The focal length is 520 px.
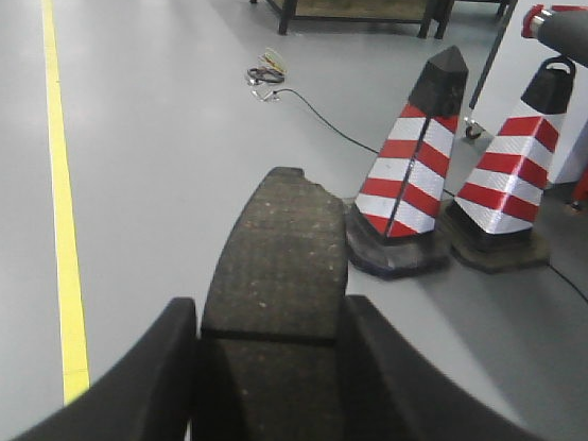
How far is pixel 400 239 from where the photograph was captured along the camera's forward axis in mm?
1692

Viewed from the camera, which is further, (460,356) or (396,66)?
(396,66)

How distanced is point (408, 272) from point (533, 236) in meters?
0.57

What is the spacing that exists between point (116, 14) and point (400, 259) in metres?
2.45

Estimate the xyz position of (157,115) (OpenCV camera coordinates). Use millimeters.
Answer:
(-592, -456, 2236)

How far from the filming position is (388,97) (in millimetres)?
2809

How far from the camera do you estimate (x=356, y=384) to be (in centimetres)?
10.7

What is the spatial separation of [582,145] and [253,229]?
2.21 m

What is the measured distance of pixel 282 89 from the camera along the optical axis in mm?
2639

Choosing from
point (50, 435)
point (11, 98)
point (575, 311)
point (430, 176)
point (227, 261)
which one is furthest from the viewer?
point (11, 98)

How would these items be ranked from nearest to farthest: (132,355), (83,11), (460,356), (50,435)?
(50,435) → (132,355) → (460,356) → (83,11)

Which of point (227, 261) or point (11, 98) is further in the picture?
point (11, 98)

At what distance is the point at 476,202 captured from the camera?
6.020 ft

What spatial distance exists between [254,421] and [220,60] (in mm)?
2889

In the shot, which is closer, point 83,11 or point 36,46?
point 36,46

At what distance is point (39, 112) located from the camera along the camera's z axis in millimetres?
2096

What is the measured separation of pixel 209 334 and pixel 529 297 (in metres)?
1.78

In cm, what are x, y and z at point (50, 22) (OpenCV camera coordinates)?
(-136.0, -110.4, 284.8)

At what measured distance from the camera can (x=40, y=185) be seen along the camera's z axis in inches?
68.08

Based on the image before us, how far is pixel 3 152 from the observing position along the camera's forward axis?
184.2 cm

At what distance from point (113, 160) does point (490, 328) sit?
54.90 inches

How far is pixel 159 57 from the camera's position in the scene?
272.1 cm

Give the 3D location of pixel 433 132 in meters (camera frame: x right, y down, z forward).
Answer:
(0.397, -0.252, 1.509)
